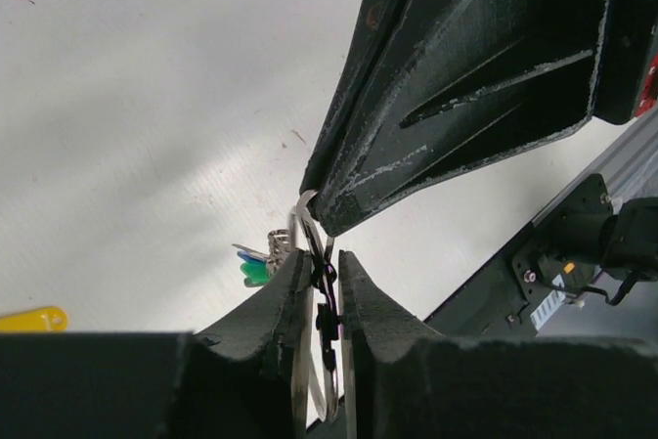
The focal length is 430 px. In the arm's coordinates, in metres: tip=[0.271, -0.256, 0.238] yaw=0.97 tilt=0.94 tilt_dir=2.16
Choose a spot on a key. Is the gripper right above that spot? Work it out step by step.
Key: at (46, 319)
Spot straight below the gripper: (206, 224)
Offset right in the image ~ -0.111 m
Offset up in the image ~ -0.064 m
Image right, in the arm's axes = (cos(yaw), sin(yaw)) = (cos(0.97), sin(0.97)) = (0.565, 0.825)
Image up, in the arm's axes = (-sin(yaw), cos(yaw)) = (-0.825, 0.565)
Move = offset right * image right + offset up * image up = -0.111 * (0.565, 0.825) + (-0.064) * (-0.825, 0.565) = (-0.010, -0.128) m
Goal = tip + move = (0.271, -0.256) + (-0.010, -0.128) = (0.261, -0.384) m
Distance to move = sqrt((-0.010)**2 + (-0.128)**2) = 0.128 m
Lined up (within 0.02 m)? 0.128 >= 0.02, so no
